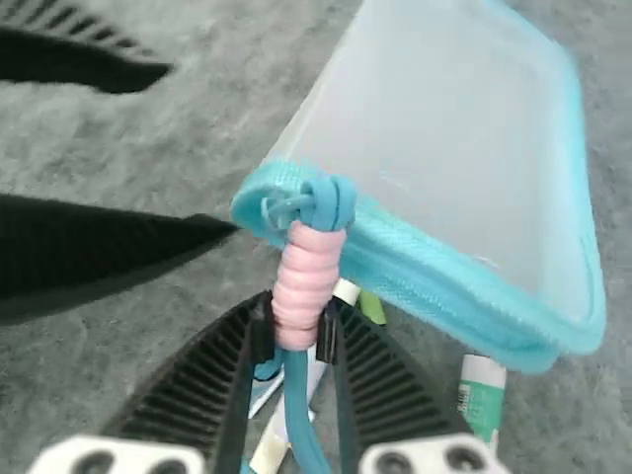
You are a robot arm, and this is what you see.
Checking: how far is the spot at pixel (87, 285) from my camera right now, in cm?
8.6
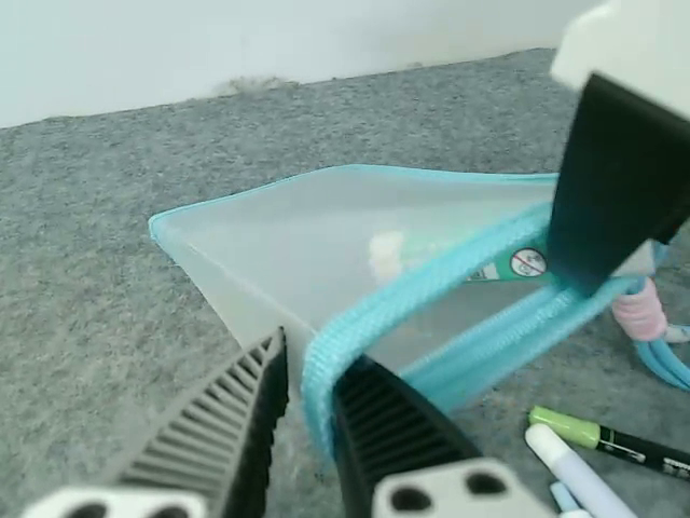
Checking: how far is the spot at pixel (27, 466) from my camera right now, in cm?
19.5
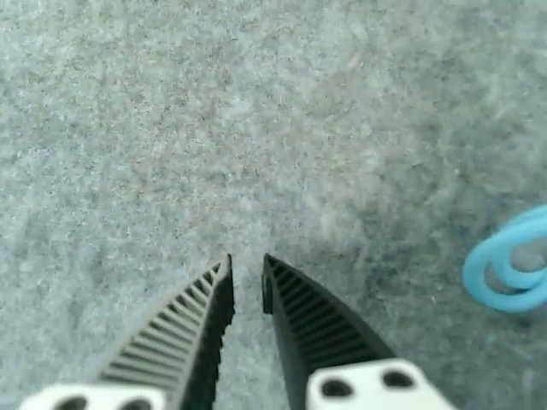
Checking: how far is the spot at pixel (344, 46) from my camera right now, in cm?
17.2
